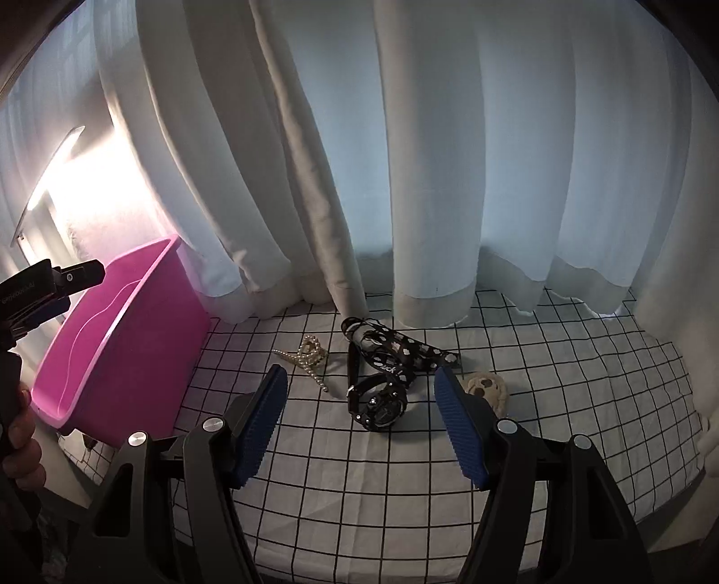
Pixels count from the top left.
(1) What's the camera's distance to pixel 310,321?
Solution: 44.9 centimetres
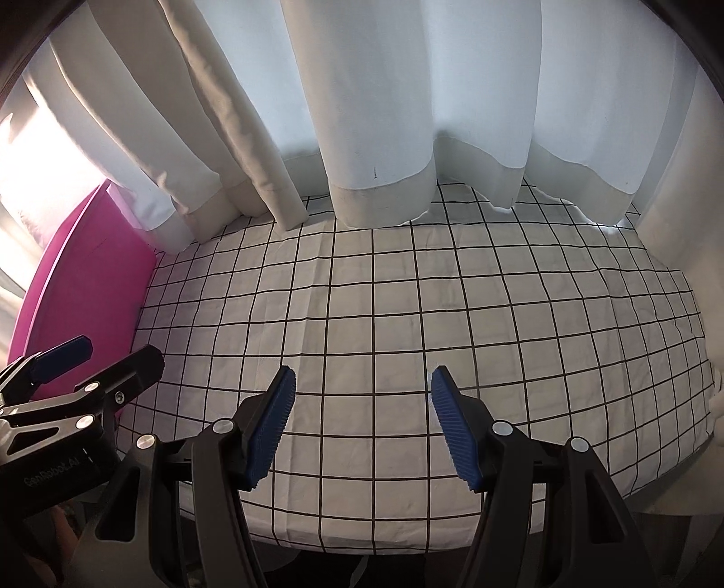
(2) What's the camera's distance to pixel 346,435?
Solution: 22.9 centimetres
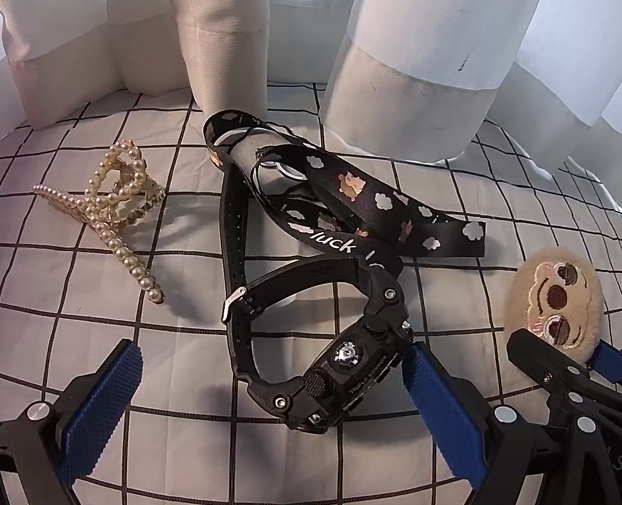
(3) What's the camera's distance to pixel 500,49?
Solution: 13.9 centimetres
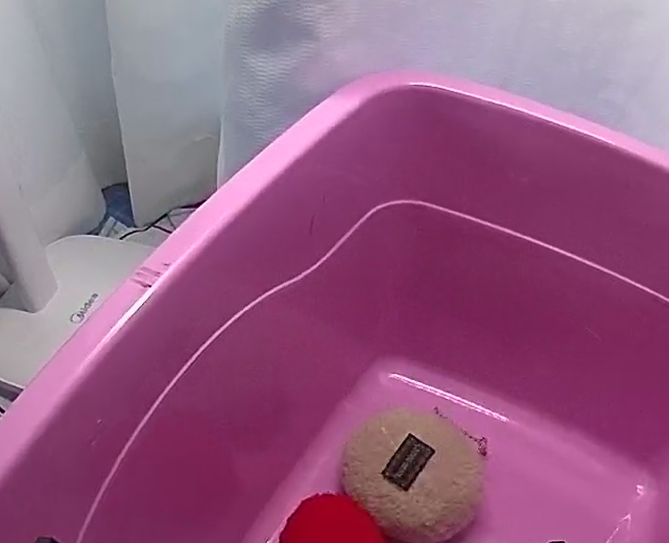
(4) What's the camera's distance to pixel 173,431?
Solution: 21.7 centimetres
